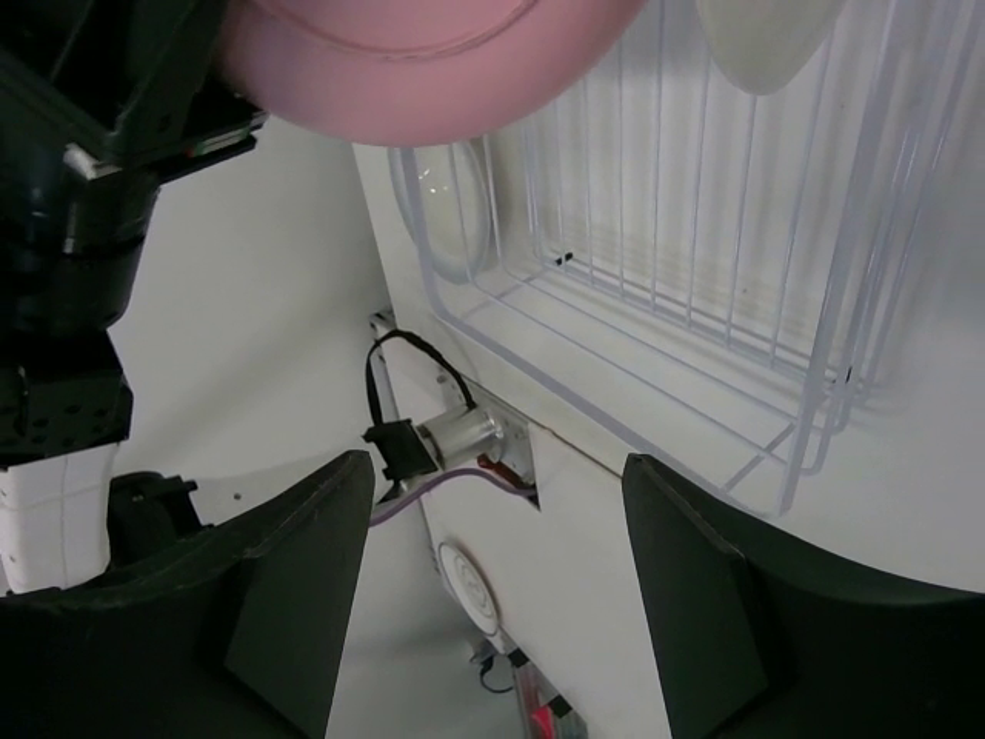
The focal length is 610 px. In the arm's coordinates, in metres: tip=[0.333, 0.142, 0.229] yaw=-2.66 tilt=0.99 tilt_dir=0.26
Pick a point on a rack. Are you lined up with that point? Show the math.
Rack: pixel (705, 242)
Going straight down, the gripper lands at: (962, 231)
Offset right in the image ≈ -0.126 m
Offset up in the image ≈ -0.056 m
Image right, in the arm's axes = (cos(yaw), sin(yaw)) = (cos(-2.66), sin(-2.66)) = (-0.886, -0.463)
Image up, in the arm's axes = (-sin(yaw), cos(yaw)) = (0.463, -0.886)
Move = offset right × image right + offset up × image up = -0.126 × (-0.886, -0.463) + (-0.056) × (0.463, -0.886) = (0.086, 0.108) m
Target = tip + move = (0.333, 0.142) + (0.086, 0.108) = (0.419, 0.250) m
Length of the move = √(0.086² + 0.108²) = 0.138 m
Lined up (within 0.02 m)? 0.138 ≥ 0.02, so no
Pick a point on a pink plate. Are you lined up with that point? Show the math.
Pink plate: pixel (388, 73)
Going straight down, the gripper lands at: (962, 231)
Offset right in the image ≈ -0.090 m
Offset up in the image ≈ 0.070 m
Image right, in the arm's axes = (cos(yaw), sin(yaw)) = (cos(-2.66), sin(-2.66)) = (-0.886, -0.463)
Image up, in the arm's axes = (-sin(yaw), cos(yaw)) = (0.463, -0.886)
Move = offset right × image right + offset up × image up = -0.090 × (-0.886, -0.463) + 0.070 × (0.463, -0.886) = (0.112, -0.020) m
Target = tip + move = (0.333, 0.142) + (0.112, -0.020) = (0.445, 0.122) m
Length of the move = √(0.112² + (-0.020)²) = 0.114 m
Lined up (within 0.02 m)? 0.114 ≥ 0.02, so no
